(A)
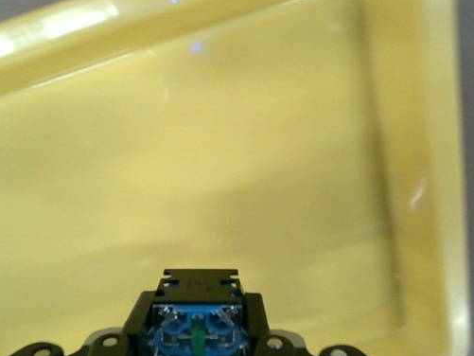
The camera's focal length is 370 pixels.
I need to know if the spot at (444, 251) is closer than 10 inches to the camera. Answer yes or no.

yes

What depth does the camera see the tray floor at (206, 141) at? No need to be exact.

7 inches

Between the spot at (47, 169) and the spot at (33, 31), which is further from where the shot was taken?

the spot at (47, 169)

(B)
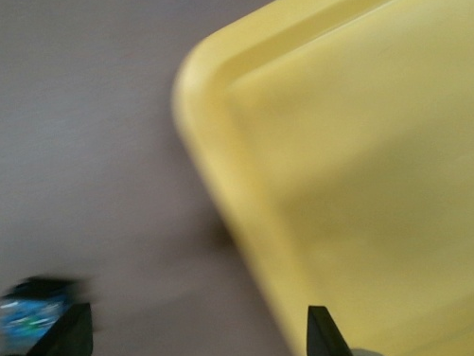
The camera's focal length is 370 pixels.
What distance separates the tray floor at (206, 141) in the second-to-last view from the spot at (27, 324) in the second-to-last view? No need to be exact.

6 inches

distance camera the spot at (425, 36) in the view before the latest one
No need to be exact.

6 inches

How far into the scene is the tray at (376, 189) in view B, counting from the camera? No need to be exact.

9 inches

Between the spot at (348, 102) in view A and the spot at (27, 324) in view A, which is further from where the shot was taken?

the spot at (27, 324) in view A

